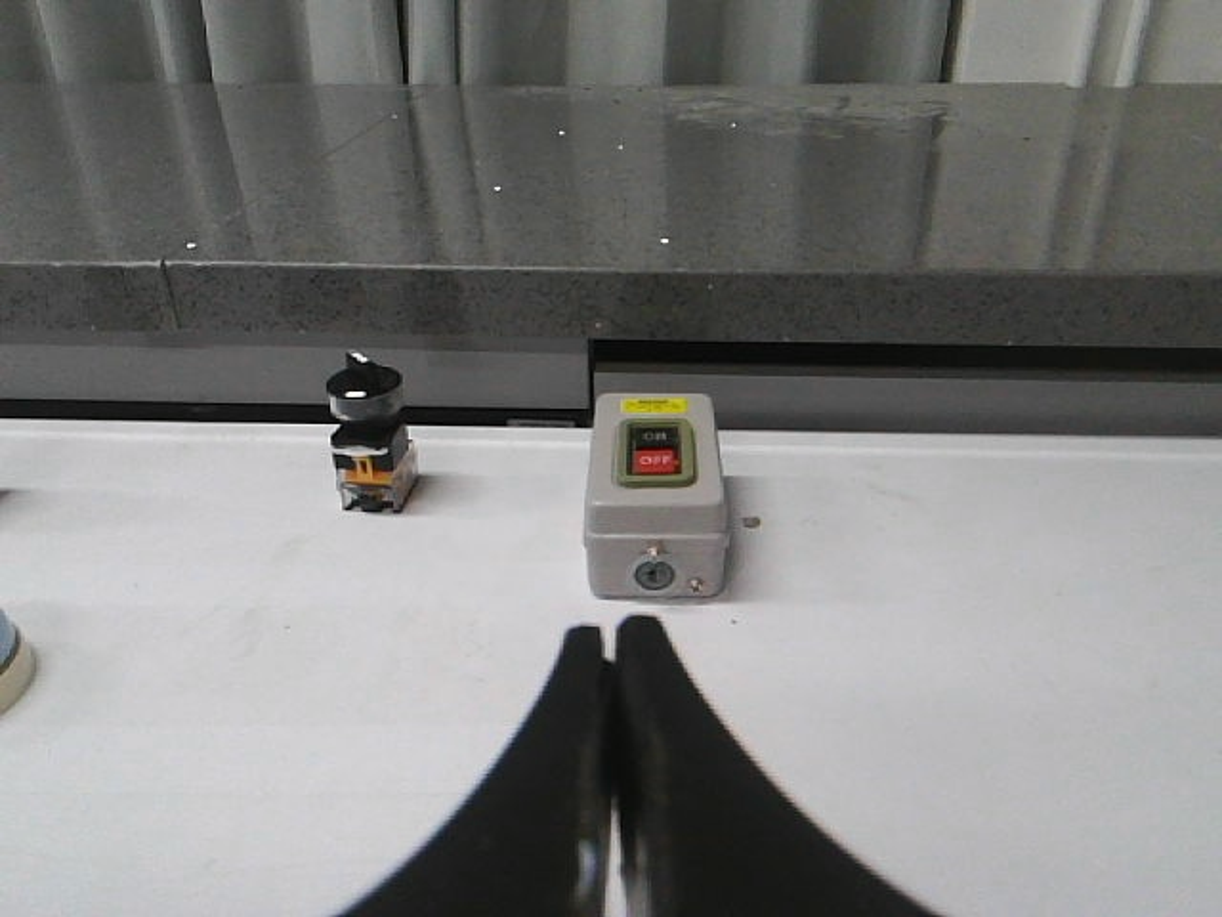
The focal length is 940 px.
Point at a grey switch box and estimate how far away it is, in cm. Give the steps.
Location: (655, 488)
Endpoints: (587, 495), (724, 495)
Apparent size = 724 − 587 = 137 px
True size ≈ 5.5 cm
Depth = focal length × true size / apparent size = 940 × 5.5 / 137 = 37.7 cm
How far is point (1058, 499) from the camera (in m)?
0.461
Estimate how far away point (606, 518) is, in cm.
37.5
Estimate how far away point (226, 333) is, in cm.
52.4
